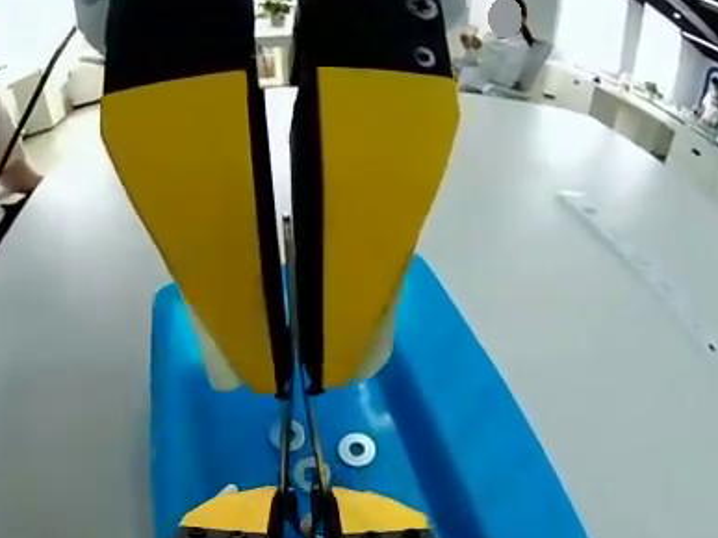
Between the surface at (39,345) and the surface at (214,494), what's closest to the camera? the surface at (214,494)
Any idea how far the surface at (28,314) is from the surface at (39,345), in cm? 3.7 centimeters
What's the camera depth reading for the surface at (600,440), in cm? 16.9 centimeters
Measured from the camera, is the surface at (28,314) farther than the surface at (553,492)? yes
Please identify which of the surface at (446,212) and the surface at (264,171) is nearest the camera. the surface at (264,171)
Could you work out the distance between the surface at (553,492) and the surface at (264,171), in cm? 12.2 centimeters
Between the surface at (446,212) and the surface at (214,494), how far is it, in cm? 27.6 centimeters
